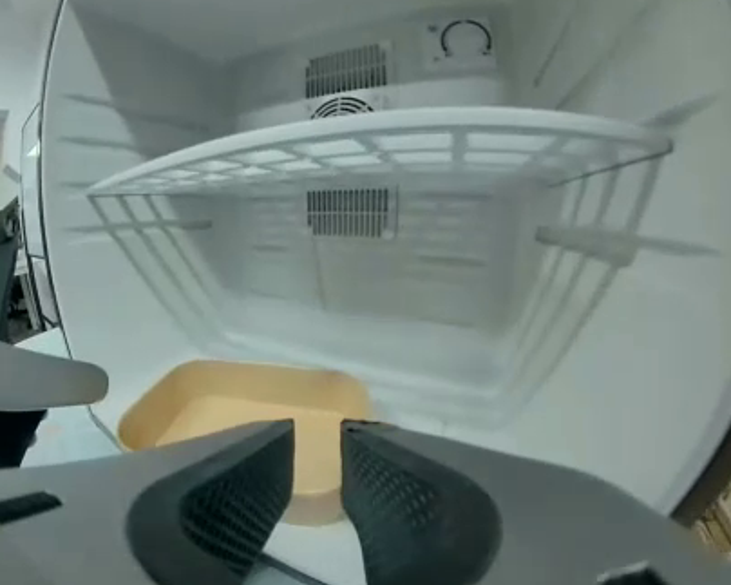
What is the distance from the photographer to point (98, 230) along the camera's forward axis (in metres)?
0.168

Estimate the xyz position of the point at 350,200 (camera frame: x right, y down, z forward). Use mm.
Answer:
(-14, -91, 260)

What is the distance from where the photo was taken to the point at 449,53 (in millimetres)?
195

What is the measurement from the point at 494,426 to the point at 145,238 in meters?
0.396

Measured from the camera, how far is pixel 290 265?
298 millimetres

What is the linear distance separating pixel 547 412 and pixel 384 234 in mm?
193

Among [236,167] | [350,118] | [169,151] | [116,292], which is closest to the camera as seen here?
[350,118]

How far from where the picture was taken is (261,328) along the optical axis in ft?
1.084

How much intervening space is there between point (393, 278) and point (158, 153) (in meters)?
0.275

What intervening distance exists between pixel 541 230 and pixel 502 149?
4.63 inches

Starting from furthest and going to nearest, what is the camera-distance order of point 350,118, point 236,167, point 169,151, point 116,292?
point 169,151 > point 116,292 > point 236,167 > point 350,118

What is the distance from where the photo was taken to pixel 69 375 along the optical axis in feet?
0.298

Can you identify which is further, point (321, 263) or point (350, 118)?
point (321, 263)

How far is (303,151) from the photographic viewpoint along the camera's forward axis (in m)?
0.111

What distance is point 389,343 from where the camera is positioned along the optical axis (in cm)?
28.3

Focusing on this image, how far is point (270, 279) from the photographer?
31.0 cm

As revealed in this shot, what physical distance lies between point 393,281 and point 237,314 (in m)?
0.213

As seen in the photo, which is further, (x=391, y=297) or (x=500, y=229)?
(x=391, y=297)

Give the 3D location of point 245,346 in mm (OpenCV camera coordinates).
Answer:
(-158, 73, 334)

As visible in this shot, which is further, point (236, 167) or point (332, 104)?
point (332, 104)

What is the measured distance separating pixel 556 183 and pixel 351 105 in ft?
0.615

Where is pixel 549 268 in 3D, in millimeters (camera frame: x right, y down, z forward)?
(130, -16, 180)

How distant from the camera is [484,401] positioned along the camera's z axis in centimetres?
26.2
